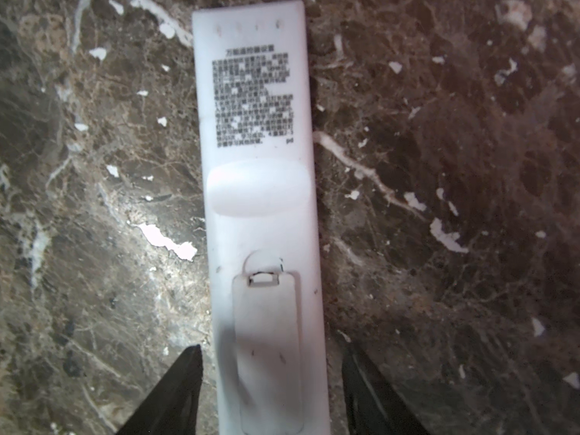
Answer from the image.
Question: sideways move needed to align with the remote control?
Answer: left: 0.3 cm

Question: What is the depth value of the remote control?
Answer: approx. 10.7 cm

